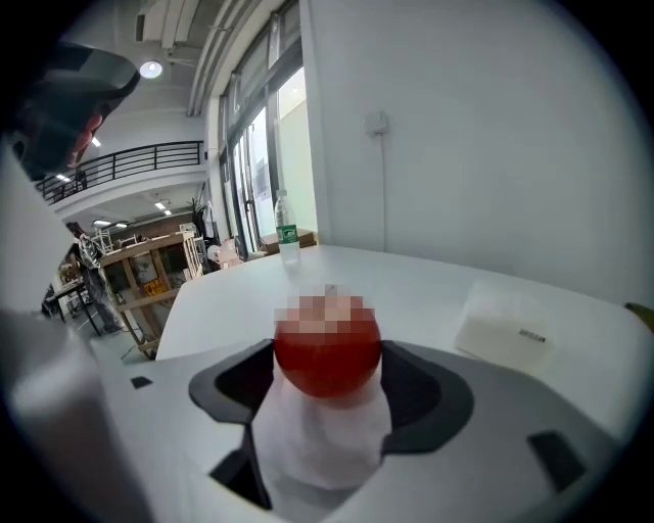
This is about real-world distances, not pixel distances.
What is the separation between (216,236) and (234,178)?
1.462 metres

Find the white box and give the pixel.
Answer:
[509,325]

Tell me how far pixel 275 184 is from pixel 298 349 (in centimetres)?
175.2

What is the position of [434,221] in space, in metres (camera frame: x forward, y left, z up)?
(0.442, -0.350, 0.135)

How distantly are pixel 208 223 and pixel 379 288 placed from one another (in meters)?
3.797

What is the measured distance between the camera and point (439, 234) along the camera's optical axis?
44.1 centimetres

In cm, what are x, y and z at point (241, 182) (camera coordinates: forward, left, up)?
(206.4, 134.4, 124.3)

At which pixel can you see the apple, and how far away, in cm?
(327, 368), 7.0 cm

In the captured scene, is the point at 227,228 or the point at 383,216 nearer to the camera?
the point at 383,216

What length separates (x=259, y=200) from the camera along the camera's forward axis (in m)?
1.910

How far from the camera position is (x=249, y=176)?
74.90 inches

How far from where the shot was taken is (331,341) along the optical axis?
0.071 metres

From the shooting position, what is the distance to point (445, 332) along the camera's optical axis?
0.162 meters

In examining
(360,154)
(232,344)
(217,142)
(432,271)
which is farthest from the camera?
(217,142)

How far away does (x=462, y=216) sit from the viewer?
0.377 m

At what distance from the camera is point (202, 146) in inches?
115.78

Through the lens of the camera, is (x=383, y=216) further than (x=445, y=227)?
Yes

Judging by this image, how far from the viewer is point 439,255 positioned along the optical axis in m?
0.456

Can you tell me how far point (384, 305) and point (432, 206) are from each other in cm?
40.5
